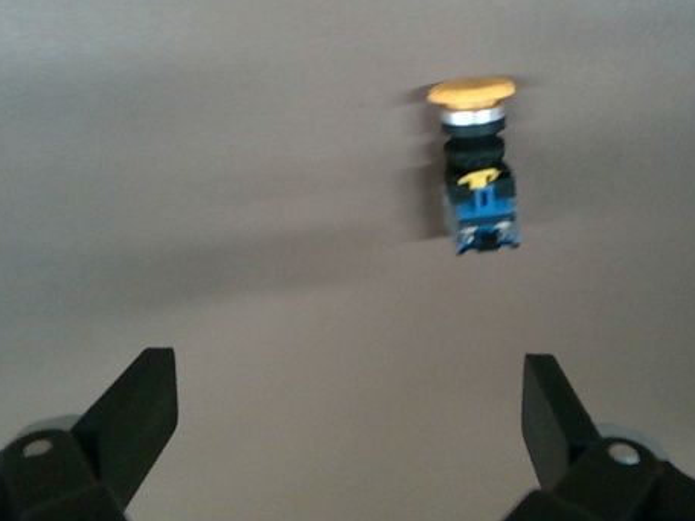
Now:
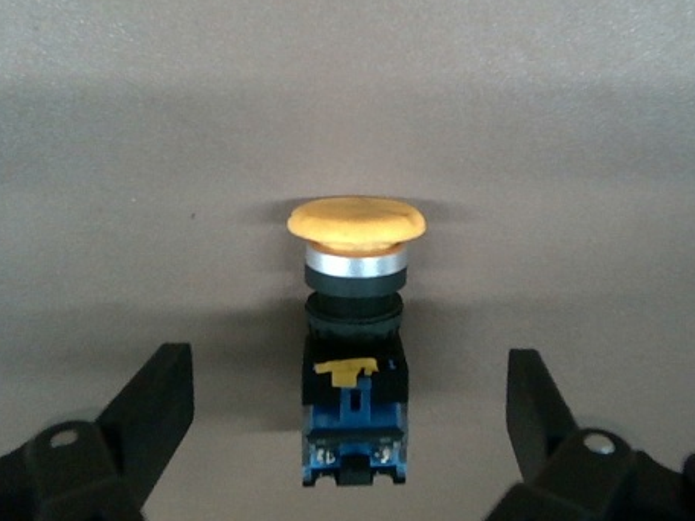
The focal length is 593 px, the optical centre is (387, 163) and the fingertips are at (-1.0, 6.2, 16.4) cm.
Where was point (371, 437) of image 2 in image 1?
[496, 221]
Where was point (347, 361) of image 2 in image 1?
[479, 172]
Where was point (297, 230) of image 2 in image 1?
[437, 99]
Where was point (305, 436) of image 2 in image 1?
[456, 225]
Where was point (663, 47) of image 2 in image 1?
out of view
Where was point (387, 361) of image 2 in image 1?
[501, 173]
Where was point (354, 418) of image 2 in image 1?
[484, 210]
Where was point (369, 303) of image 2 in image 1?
[487, 139]
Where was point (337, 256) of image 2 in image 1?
[463, 112]
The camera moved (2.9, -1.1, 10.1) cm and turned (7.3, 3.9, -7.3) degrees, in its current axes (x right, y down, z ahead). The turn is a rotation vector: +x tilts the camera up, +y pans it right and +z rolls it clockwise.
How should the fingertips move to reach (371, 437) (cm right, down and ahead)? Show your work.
Match in image 1: (496, 221)
Lens distortion: small
Without the rotation = (496, 221) rotated by (-7.3, -3.9, 7.3) degrees = (444, 309)
Disparity in y = 309 - 437 = -128 px
Pixels from centre = 309 - 163 = 146 px
Depth = (focal length * move down - pixels from centre * move ahead) / disparity = (593 * (-1.1) - 146 * 10.1) / (-128) = (-652.3 - 1474.6) / (-128) = -2126.9 / (-128) = 16.6 cm
Right of the camera = (x - centre x) * depth / focal length = (371 - 387) * 16.6 / 593 = -0.4 cm
Down from the camera = (y - centre y) * depth / focal length = (437 - 163) * 16.6 / 593 = 7.7 cm
From the fingertips = (right, down, depth) - fingertips = (-0.4, 7.7, 16.6) - (-1.0, 6.2, 16.4) = (0.6, 1.5, 0.2) cm
If I closed now, would that point be between the fingertips? maybe
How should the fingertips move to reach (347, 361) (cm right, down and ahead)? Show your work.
Match in image 1: (479, 172)
Lens distortion: small
Without the rotation = (479, 172) rotated by (-7.3, -3.9, 7.3) degrees = (432, 257)
Disparity in y = 257 - 361 = -104 px
Pixels from centre = 257 - 163 = 94 px
Depth = (focal length * move down - pixels from centre * move ahead) / disparity = (593 * (-1.1) - 94 * 10.1) / (-104) = (-652.3 - 949.4) / (-104) = -1601.7 / (-104) = 15.4 cm
Right of the camera = (x - centre x) * depth / focal length = (347 - 387) * 15.4 / 593 = -1.0 cm
Down from the camera = (y - centre y) * depth / focal length = (361 - 163) * 15.4 / 593 = 5.1 cm
From the fingertips = (right, down, depth) - fingertips = (-1.0, 5.1, 15.4) - (-1.0, 6.2, 16.4) = (0.0, -1.1, -1.0) cm
If I closed now, would that point be between the fingertips? maybe
